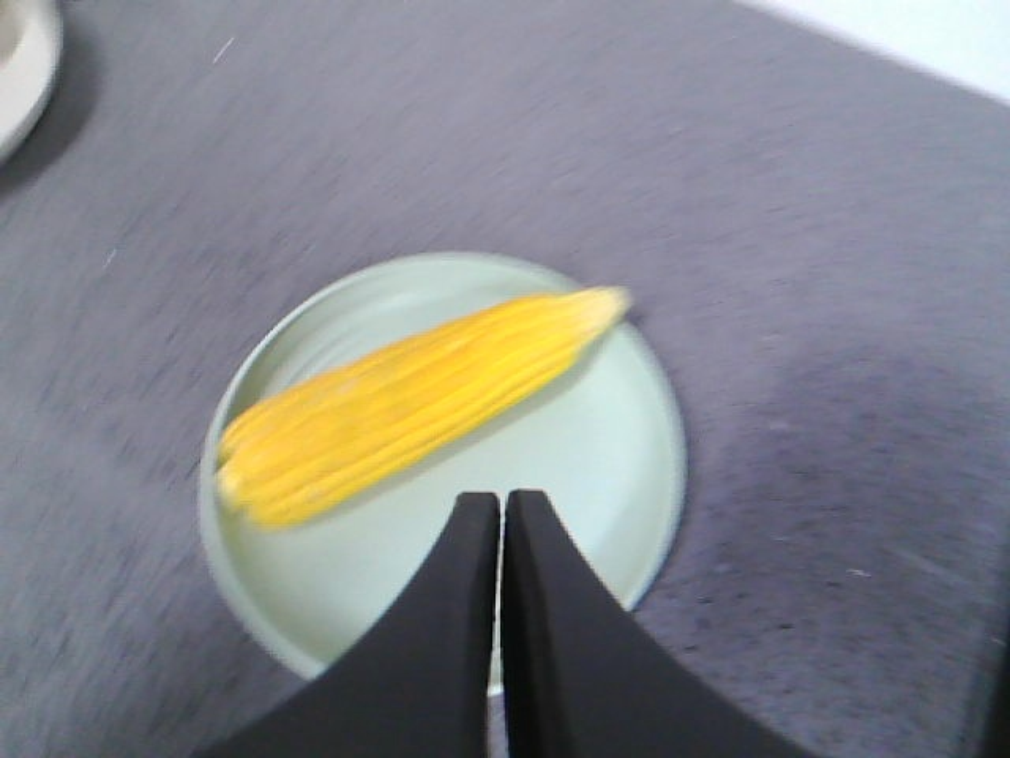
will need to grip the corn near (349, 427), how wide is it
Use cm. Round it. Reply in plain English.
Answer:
The true width of the corn near (349, 427) is 4 cm.
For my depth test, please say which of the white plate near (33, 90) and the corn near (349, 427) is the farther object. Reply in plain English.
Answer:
Between the corn near (349, 427) and the white plate near (33, 90), the one that lies farther from the camera is the white plate.
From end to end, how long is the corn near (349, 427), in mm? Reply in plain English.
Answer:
A ruler laid along the corn near (349, 427) would read about 188 mm.
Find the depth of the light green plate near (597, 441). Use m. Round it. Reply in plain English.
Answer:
The camera sees the light green plate near (597, 441) at a depth of 0.34 m.
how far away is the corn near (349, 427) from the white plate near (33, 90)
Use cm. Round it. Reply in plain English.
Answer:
Straight-line distance, the white plate near (33, 90) to the corn near (349, 427): 29 cm.
